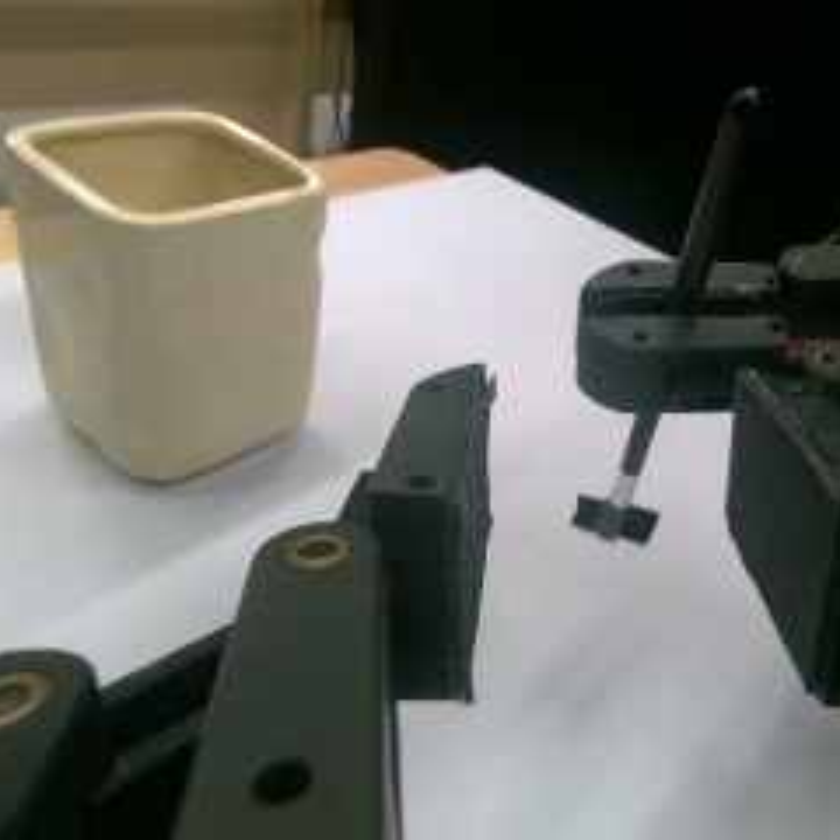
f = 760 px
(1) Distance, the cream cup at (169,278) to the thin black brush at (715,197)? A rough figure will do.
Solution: 164mm.
